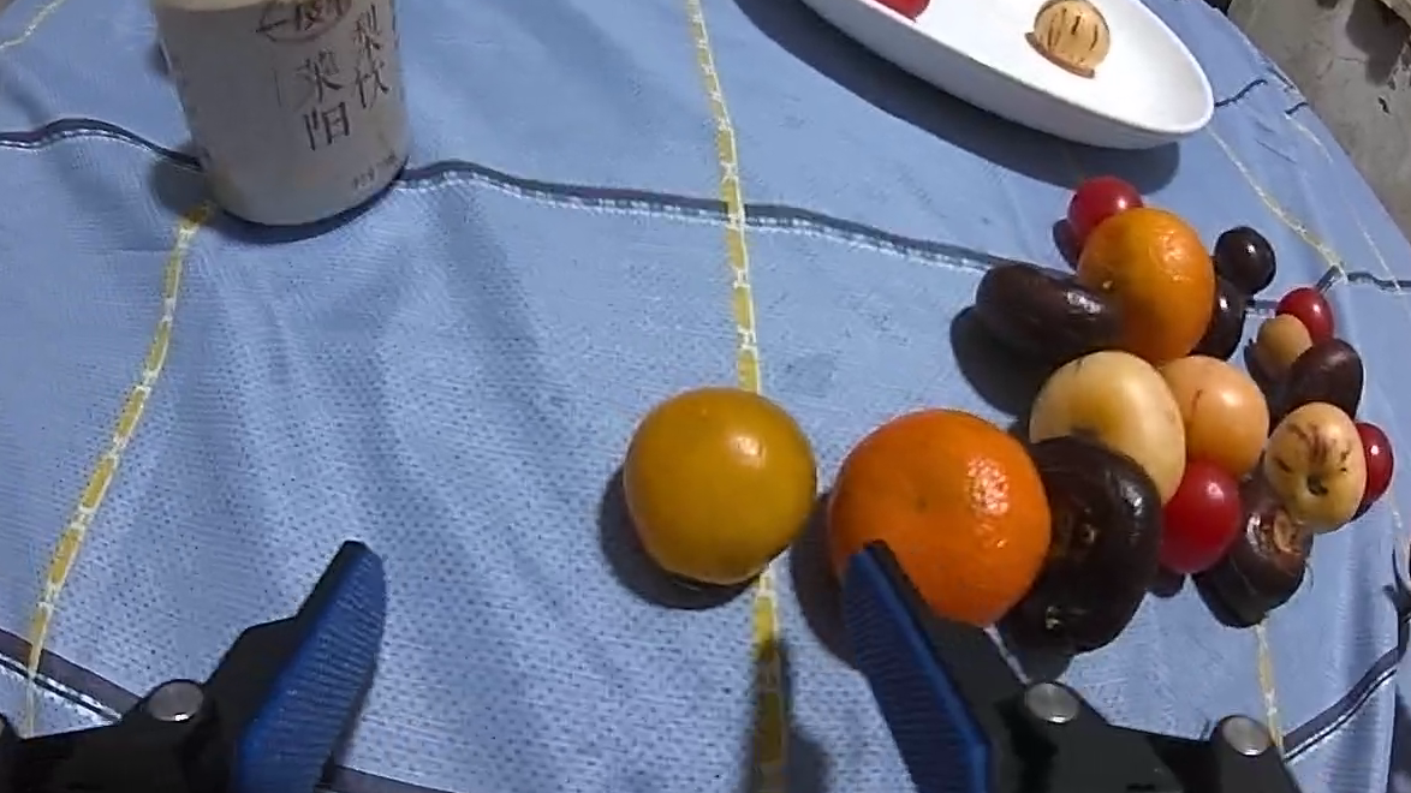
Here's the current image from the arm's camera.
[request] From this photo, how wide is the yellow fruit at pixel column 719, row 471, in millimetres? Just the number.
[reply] 36
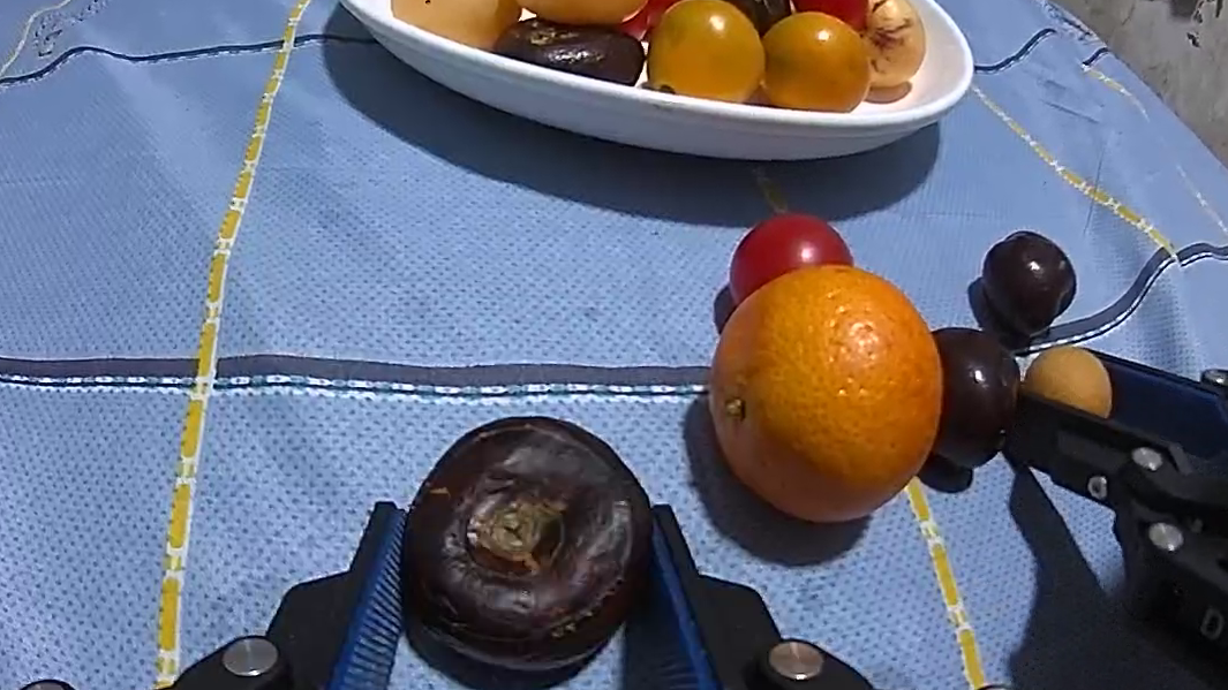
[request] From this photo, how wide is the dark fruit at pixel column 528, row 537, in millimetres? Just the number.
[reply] 39
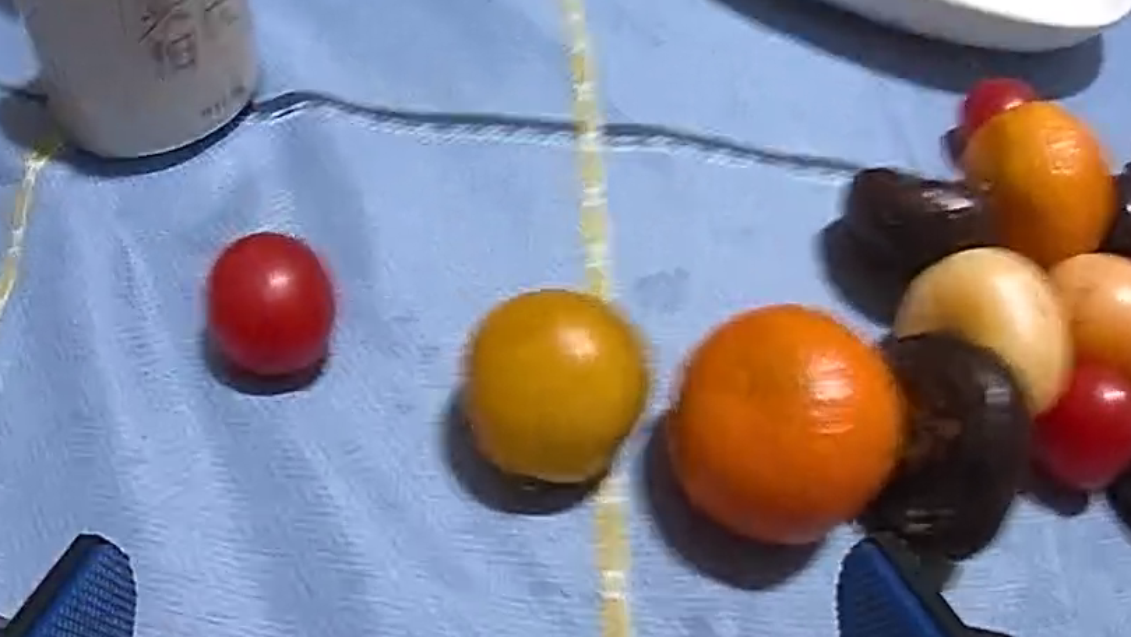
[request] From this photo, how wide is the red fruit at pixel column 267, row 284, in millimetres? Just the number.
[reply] 27
